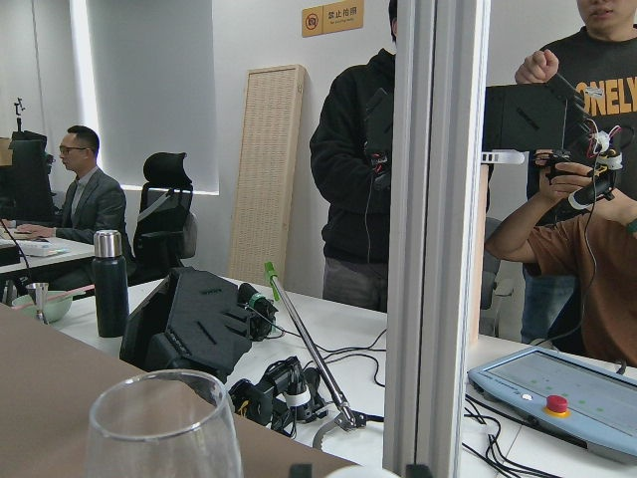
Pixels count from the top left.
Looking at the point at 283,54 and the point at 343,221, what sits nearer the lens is the point at 343,221.
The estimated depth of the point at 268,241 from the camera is 9.1 feet.
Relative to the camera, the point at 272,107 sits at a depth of 9.0 feet.
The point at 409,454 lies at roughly 1.3 feet from the camera.
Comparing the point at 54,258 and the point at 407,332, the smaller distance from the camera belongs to the point at 407,332.
